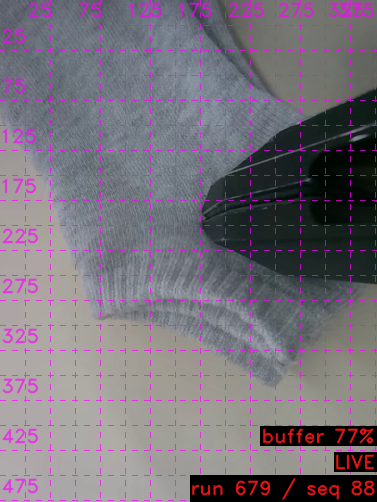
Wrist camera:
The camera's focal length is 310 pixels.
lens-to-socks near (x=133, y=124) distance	4.0 in
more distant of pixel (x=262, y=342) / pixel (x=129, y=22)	Pixel (x=129, y=22)
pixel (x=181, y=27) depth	3.8 in
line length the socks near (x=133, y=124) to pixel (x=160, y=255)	1.8 in
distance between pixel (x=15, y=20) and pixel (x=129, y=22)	1.6 in
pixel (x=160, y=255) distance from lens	3.5 in
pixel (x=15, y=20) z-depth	4.3 in
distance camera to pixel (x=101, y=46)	4.2 in
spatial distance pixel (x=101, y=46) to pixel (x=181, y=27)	1.2 in
